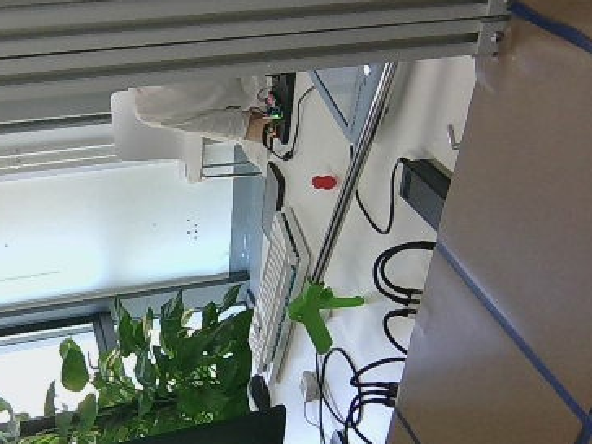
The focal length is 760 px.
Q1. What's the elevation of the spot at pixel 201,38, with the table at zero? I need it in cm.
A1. 25.0

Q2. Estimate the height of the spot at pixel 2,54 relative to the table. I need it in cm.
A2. 38.7

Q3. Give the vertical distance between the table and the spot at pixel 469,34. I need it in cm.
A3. 3.6

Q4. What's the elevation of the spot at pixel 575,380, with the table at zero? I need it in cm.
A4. 0.0

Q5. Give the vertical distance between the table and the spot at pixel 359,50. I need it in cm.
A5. 12.7

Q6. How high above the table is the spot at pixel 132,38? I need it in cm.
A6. 29.9

